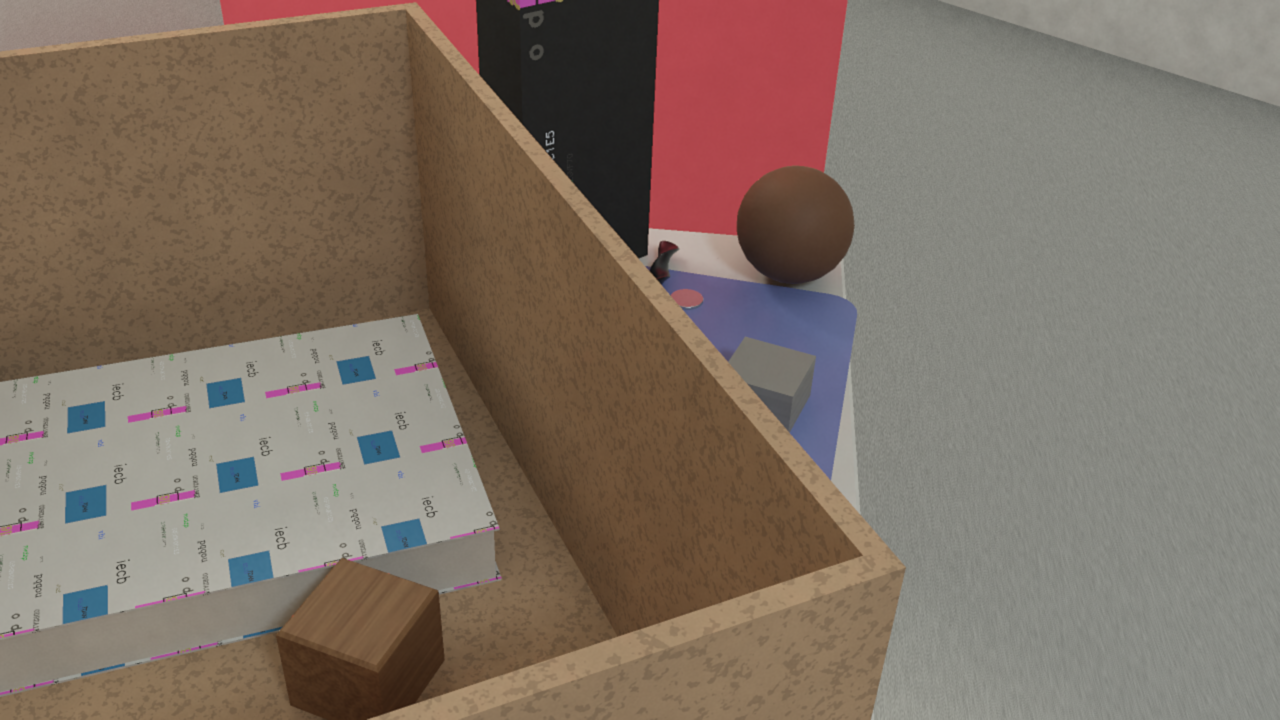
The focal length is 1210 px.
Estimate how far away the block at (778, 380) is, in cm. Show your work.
Real size ~ 4.2 cm
Opposite edges: (733, 356), (808, 397)
Apparent size = sqrt((808 - 733)**2 + (397 - 356)**2) = 85 px
Distance = focal length * real size / apparent size = 1210 * 4.2 / 85 = 59.8 cm
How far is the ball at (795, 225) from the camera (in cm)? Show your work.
Real size ~ 6.5 cm
Opposite edges: (736, 225), (854, 225)
Apparent size = 854 - 736 = 118 px
Distance = focal length * real size / apparent size = 1210 * 6.5 / 118 = 66.7 cm
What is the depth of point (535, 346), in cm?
49.5
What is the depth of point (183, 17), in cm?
281.5
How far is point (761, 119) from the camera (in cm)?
105.5
